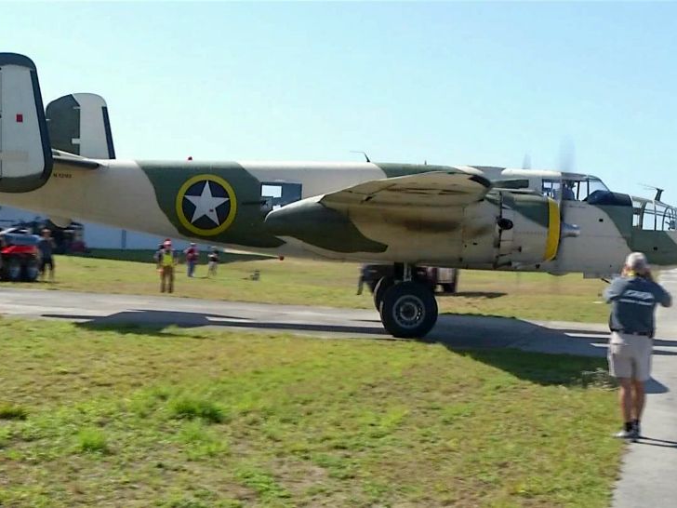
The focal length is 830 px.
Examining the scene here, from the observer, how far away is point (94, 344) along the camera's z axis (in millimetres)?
11939

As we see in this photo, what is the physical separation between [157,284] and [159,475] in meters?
23.3

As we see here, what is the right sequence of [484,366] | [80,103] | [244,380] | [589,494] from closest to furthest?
[589,494]
[244,380]
[484,366]
[80,103]

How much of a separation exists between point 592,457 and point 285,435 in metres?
2.80

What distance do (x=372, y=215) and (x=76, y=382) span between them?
24.8 ft

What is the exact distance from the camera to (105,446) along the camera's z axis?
681cm

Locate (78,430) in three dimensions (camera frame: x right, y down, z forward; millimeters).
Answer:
(-2242, 1521, 7226)

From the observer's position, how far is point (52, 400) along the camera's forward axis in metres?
8.29

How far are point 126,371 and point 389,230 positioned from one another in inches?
273

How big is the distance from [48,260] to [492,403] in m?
23.0

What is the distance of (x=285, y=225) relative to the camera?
15.6m

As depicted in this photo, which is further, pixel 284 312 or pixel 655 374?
pixel 284 312

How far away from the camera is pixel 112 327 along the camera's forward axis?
1422 cm

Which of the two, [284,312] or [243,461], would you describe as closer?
[243,461]

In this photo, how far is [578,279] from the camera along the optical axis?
49.2 meters

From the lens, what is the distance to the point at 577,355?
13845 millimetres

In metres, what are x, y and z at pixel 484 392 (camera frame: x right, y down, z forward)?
(1.78, 1.69, 10.11)

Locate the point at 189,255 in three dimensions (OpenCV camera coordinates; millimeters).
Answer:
(-6292, 59, 35191)

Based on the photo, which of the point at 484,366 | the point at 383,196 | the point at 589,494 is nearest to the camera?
the point at 589,494

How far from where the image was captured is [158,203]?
16.5 meters

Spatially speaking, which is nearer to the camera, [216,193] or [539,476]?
[539,476]

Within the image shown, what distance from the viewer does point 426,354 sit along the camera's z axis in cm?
1298

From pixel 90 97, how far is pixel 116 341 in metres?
8.28
